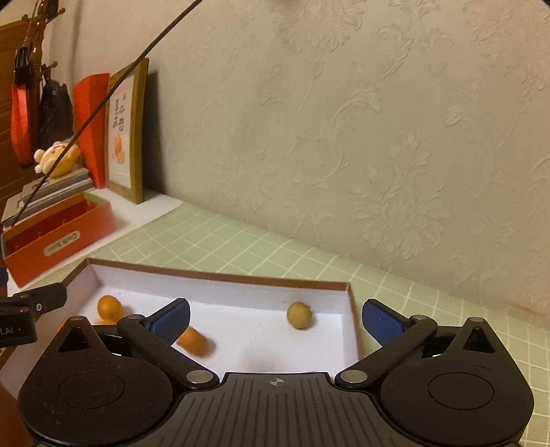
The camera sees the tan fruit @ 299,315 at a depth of 0.240 m.
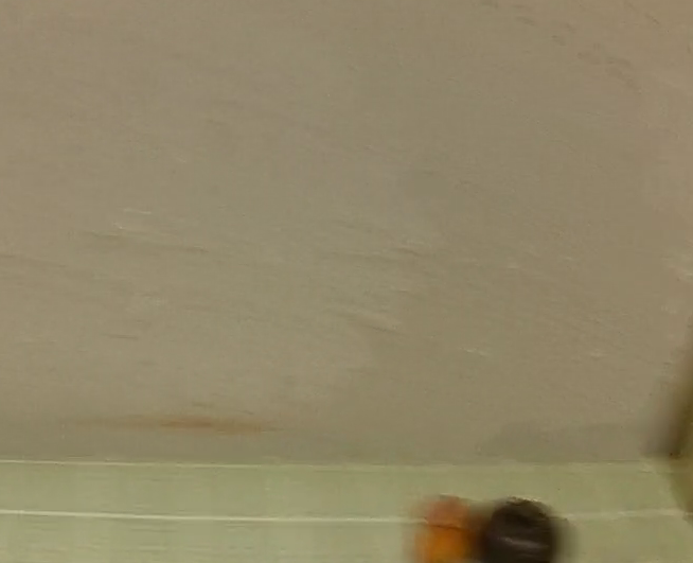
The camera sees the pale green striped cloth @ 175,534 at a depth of 0.274 m.
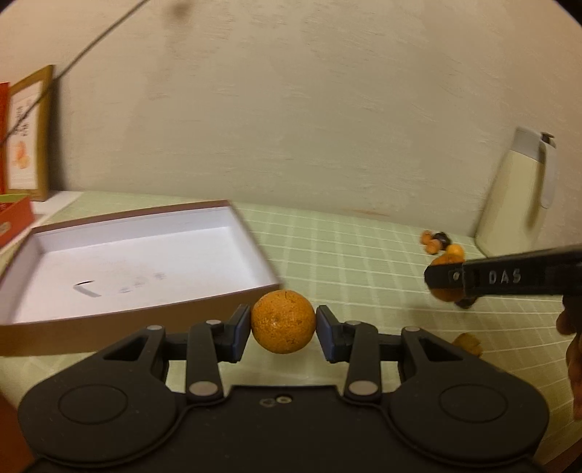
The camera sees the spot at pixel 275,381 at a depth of 0.200 m.
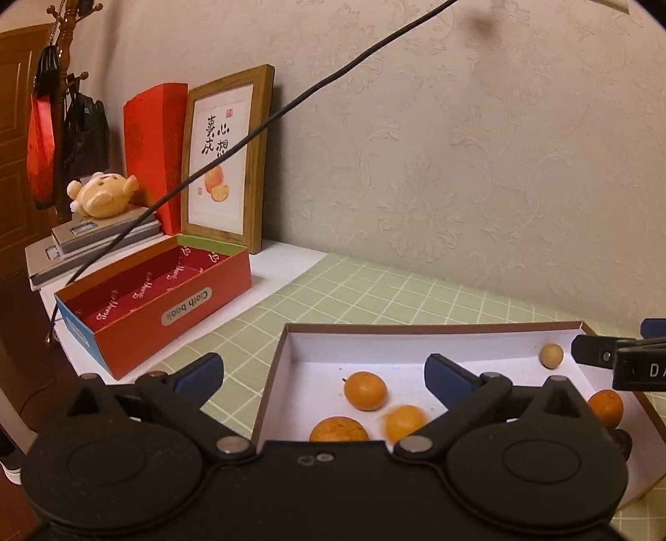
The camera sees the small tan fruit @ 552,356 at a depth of 0.252 m.
